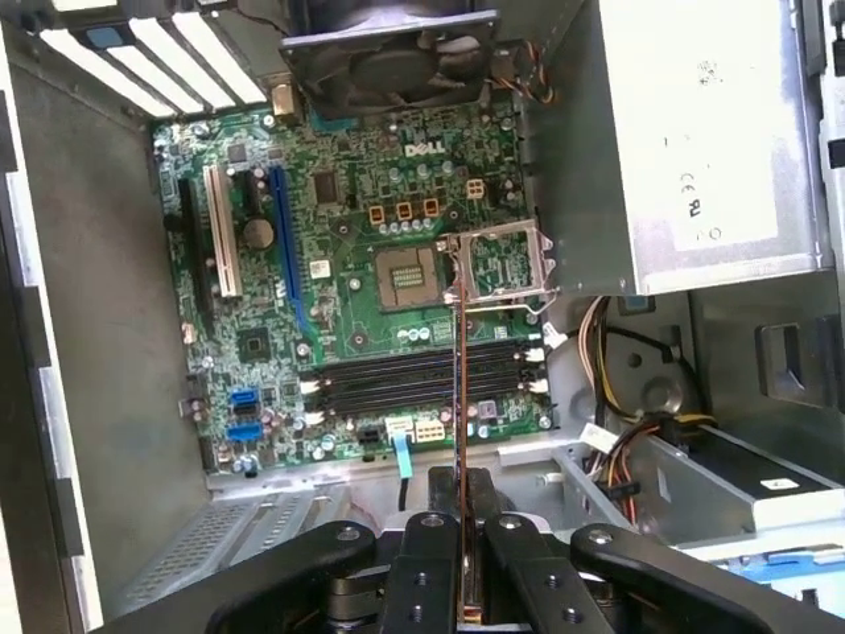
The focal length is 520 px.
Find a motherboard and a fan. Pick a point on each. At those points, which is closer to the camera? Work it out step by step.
Motherboard: pixel (306, 225), depth ≈ 35.2 cm
Fan: pixel (427, 62), depth ≈ 24.6 cm
Depths: 24.6 < 35.2
Answer: fan
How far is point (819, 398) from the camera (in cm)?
21.6
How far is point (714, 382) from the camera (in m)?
0.343
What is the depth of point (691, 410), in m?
0.366
